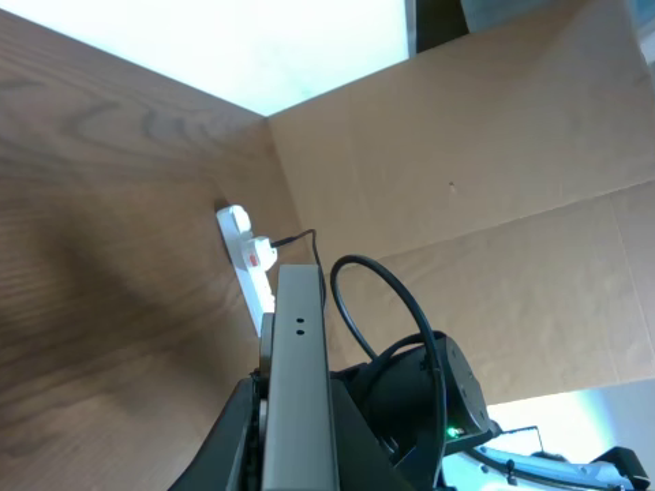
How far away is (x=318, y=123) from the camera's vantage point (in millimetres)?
1043

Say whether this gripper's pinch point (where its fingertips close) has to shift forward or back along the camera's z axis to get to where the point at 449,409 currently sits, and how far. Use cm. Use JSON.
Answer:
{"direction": "forward", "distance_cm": 15.3}

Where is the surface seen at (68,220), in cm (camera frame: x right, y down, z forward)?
(-22.9, -2.2, 37.9)

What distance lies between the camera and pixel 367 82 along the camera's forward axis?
3.315 ft

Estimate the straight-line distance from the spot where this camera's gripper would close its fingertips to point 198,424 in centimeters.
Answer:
43.4

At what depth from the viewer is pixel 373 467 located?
61 mm

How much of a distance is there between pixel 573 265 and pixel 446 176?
0.326m

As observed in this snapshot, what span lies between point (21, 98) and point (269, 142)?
69.2 cm

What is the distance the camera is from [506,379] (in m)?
1.022

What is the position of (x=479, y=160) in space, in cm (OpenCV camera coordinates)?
(32.9, -18.5, 97.8)

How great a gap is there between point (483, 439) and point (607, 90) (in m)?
0.901

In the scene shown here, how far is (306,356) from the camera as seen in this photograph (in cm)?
9.3

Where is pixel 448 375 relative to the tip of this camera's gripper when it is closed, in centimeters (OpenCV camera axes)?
(7.4, 4.0, 16.0)

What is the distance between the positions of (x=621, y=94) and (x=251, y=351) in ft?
2.843

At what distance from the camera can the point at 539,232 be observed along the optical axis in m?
0.971

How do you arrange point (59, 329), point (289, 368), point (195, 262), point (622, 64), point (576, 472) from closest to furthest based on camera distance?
point (289, 368)
point (59, 329)
point (576, 472)
point (195, 262)
point (622, 64)

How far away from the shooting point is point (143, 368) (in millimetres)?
417

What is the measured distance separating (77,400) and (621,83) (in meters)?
1.055

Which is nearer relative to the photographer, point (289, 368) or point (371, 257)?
point (289, 368)

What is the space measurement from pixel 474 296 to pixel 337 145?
1.528 feet

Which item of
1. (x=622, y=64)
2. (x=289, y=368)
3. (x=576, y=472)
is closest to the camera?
(x=289, y=368)

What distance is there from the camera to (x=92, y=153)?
1.423 feet

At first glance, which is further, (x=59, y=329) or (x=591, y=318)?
(x=591, y=318)

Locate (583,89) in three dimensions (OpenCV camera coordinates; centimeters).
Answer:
(51.5, -31.5, 91.5)

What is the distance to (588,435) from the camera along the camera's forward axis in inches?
132.52

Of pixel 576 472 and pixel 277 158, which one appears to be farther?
pixel 277 158

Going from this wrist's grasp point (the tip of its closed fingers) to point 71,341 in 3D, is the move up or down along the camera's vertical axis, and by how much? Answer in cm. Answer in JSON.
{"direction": "down", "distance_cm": 4.4}
